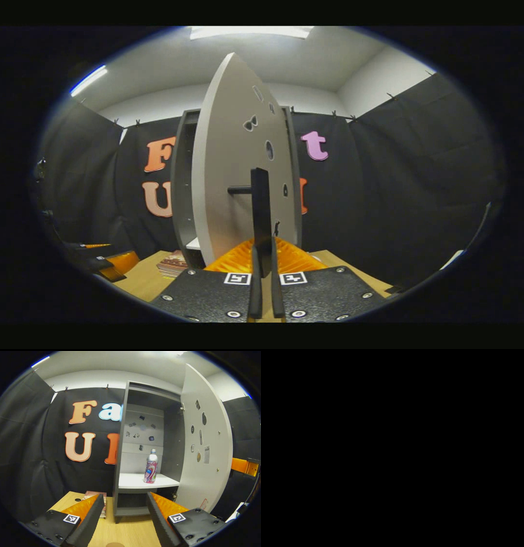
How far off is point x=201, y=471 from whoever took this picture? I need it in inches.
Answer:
around 12.8 inches
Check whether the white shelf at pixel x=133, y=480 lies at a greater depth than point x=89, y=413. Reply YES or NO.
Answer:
NO
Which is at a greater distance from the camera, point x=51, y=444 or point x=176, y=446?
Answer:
point x=51, y=444
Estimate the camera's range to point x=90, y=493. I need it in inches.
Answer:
around 24.8 inches
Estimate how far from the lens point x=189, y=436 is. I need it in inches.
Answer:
around 17.3 inches
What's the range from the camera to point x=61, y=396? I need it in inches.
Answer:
around 31.4 inches
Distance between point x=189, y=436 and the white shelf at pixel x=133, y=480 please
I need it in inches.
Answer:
around 16.7 inches
